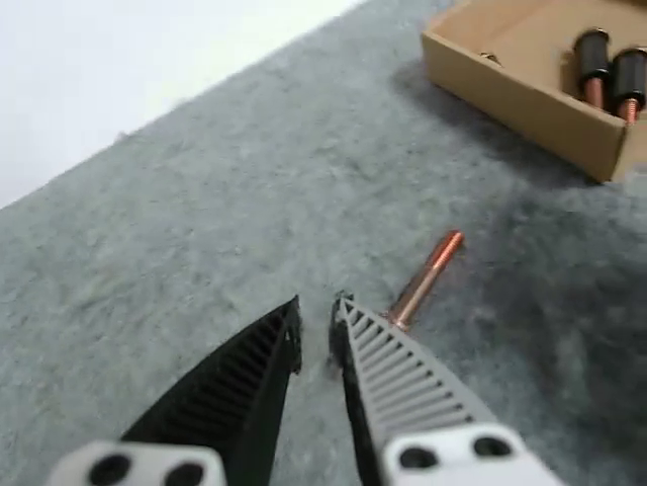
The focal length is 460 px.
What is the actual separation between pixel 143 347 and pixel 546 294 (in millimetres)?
221

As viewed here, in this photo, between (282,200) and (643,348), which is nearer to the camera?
(643,348)

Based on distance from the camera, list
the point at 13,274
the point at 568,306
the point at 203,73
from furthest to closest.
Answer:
the point at 203,73, the point at 13,274, the point at 568,306

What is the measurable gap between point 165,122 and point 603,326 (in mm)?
370

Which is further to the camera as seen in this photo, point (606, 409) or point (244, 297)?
point (244, 297)

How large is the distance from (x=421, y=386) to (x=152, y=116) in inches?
15.76

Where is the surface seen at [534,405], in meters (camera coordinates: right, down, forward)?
(0.089, 0.068, 0.192)

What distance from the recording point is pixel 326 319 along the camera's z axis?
0.244 m

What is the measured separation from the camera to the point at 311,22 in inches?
16.87

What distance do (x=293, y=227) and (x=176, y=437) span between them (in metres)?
0.215

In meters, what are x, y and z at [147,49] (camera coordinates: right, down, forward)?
(-0.148, -0.162, 0.382)

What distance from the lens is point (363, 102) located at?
1.136 ft

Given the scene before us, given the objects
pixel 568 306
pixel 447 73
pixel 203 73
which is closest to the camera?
pixel 568 306

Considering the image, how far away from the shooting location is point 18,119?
1.222 feet

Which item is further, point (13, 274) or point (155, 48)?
point (155, 48)

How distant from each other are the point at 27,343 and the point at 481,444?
313 millimetres

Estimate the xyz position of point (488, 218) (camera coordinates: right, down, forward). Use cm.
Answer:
(9.1, -1.4, 25.2)

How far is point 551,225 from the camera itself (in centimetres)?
23.9

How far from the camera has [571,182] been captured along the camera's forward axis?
0.251 m

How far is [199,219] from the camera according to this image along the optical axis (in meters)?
0.321

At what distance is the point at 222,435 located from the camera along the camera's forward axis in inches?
3.22

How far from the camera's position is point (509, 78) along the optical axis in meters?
0.254

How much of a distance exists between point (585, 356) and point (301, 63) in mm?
323
